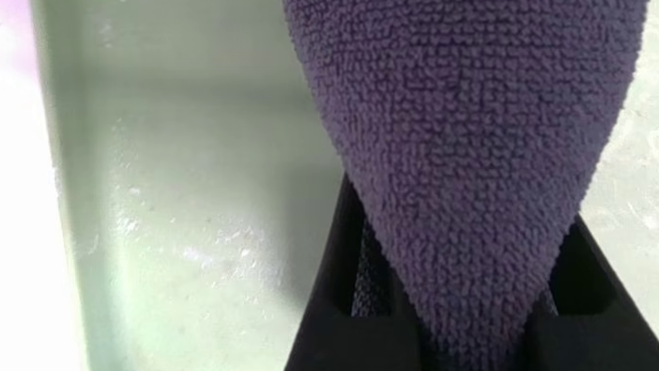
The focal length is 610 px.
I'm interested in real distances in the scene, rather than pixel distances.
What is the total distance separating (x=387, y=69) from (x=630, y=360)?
46 millimetres

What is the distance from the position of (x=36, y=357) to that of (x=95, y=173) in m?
0.067

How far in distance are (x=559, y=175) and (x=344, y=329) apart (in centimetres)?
3.3

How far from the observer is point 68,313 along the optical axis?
180 mm

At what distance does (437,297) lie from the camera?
7.9cm

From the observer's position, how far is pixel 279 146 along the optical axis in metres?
0.148

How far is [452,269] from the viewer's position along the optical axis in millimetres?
77

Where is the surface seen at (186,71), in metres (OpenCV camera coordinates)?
(-0.033, -0.027, 0.144)

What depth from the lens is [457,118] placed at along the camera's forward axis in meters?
0.071

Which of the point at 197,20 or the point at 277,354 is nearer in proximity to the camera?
the point at 197,20

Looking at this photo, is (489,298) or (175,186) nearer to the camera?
(489,298)

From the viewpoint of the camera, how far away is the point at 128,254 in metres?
0.166

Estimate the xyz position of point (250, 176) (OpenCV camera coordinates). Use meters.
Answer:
(-0.019, -0.003, 0.153)

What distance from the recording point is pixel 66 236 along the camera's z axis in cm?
16.6

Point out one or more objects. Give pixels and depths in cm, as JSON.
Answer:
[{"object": "cloth", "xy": [471, 44], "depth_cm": 6.8}]

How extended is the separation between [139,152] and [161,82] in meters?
0.019

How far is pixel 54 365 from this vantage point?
189 mm

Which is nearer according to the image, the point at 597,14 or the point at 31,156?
the point at 597,14
